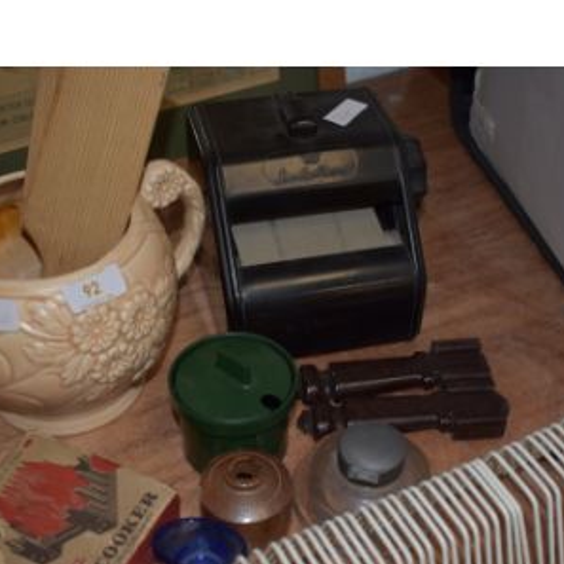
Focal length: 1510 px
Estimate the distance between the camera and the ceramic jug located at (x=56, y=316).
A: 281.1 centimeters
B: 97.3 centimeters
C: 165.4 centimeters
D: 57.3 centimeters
B
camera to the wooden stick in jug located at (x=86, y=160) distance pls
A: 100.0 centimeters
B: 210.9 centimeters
A
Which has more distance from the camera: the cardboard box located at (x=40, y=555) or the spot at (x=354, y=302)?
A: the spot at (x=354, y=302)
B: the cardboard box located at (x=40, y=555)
A
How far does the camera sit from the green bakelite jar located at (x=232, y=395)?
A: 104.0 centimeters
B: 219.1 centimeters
A
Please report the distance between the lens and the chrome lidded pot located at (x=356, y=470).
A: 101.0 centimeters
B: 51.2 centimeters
A
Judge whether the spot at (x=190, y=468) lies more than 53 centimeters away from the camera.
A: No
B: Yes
B
